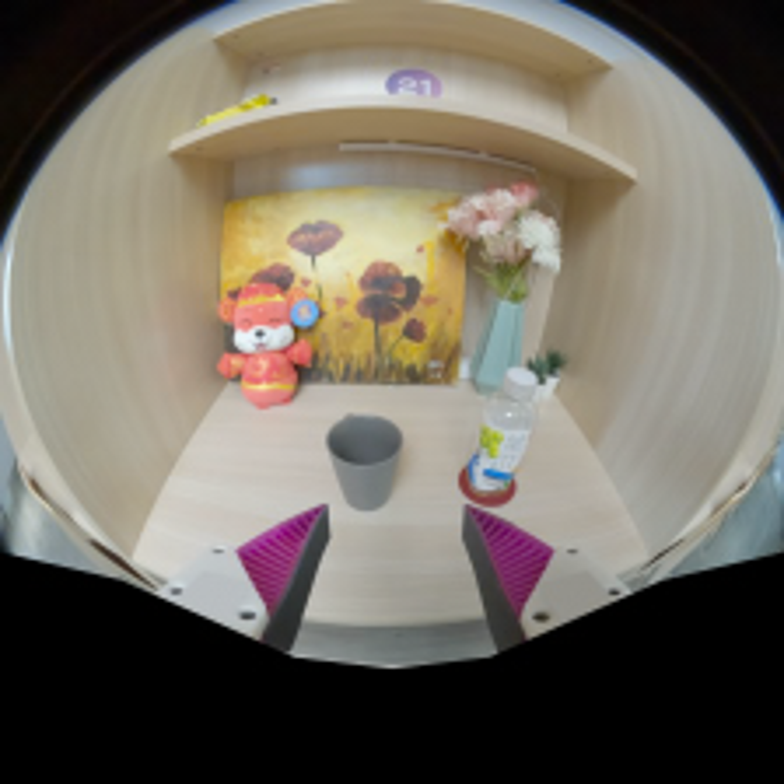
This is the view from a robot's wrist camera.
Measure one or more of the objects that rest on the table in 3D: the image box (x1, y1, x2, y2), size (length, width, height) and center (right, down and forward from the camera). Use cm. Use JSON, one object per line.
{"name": "gray cup", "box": [326, 416, 402, 511], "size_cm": [8.8, 8.8, 10.7], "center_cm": [-3.8, 9.6, 37.5]}

